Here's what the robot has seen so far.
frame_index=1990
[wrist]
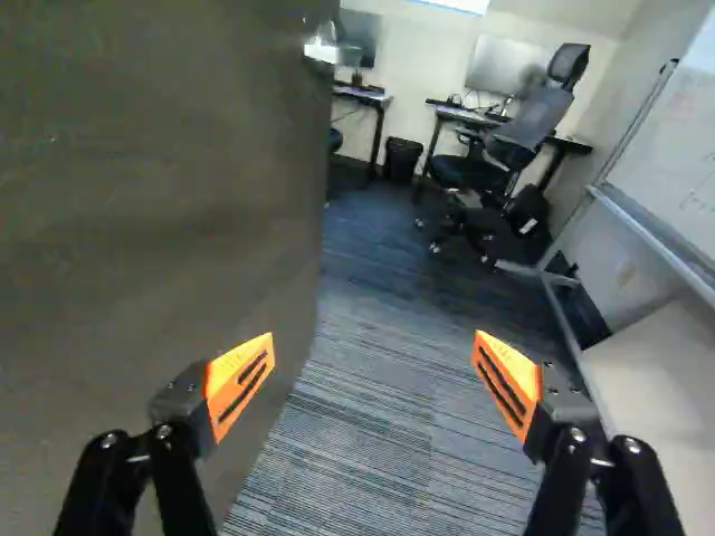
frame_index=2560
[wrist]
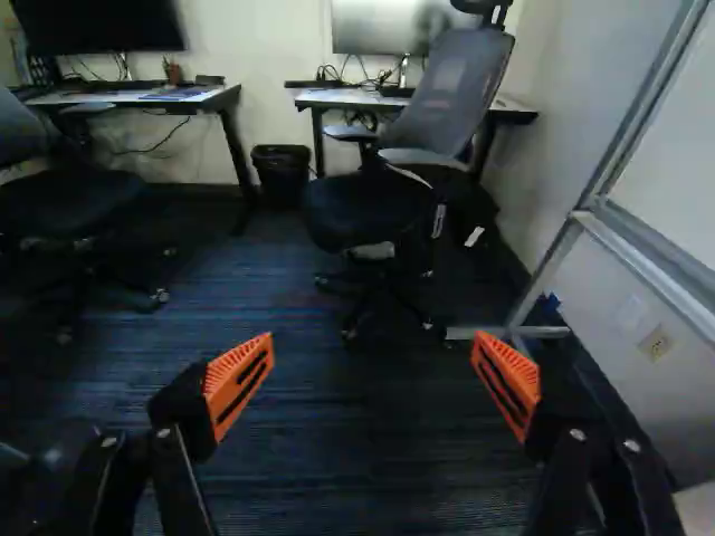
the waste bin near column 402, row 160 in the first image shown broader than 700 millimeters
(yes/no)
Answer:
no
